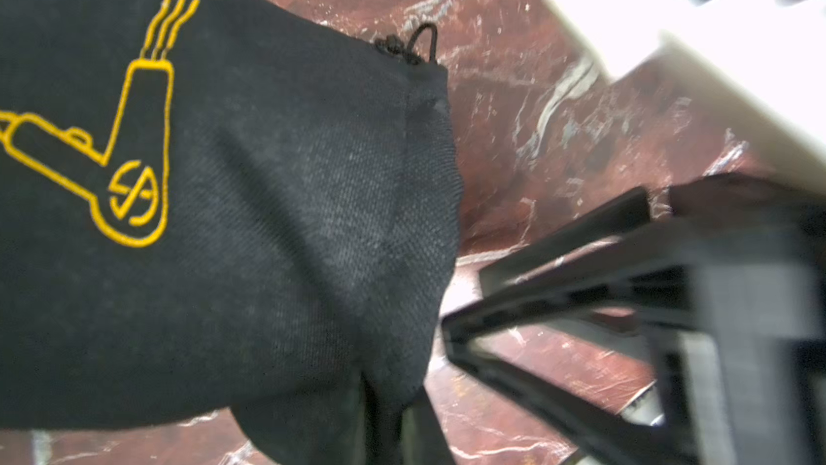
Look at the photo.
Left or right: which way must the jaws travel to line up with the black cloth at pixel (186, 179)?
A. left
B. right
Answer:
A
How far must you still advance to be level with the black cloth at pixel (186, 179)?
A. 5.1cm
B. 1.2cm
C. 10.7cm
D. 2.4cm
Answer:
A
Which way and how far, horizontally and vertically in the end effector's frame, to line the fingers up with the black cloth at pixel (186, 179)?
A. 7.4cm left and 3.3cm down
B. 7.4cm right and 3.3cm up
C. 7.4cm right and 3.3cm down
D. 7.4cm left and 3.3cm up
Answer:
D
